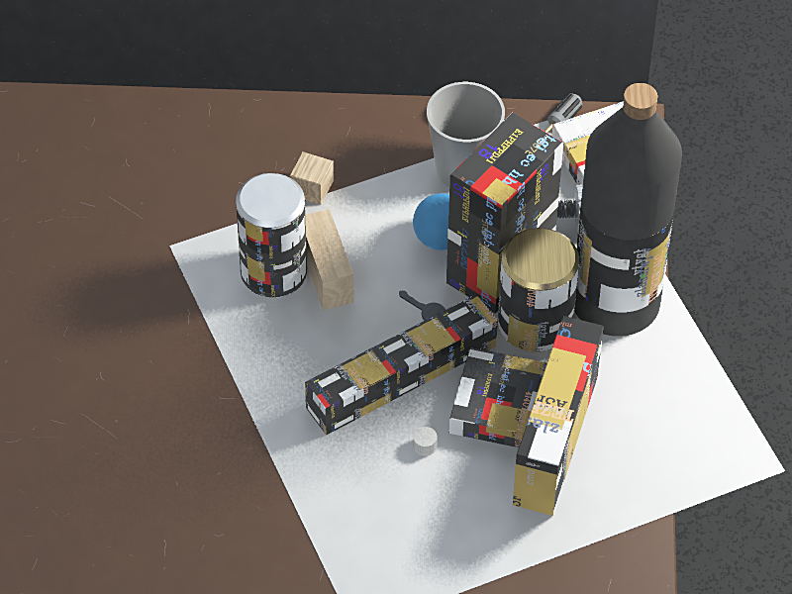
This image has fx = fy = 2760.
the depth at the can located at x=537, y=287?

About 2.60 m.

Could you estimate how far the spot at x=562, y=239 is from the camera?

About 2.63 m.

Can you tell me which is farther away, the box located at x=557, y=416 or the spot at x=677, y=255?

The spot at x=677, y=255.

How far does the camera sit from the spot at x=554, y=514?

About 2.58 m.

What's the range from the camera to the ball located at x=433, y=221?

About 2.72 m.

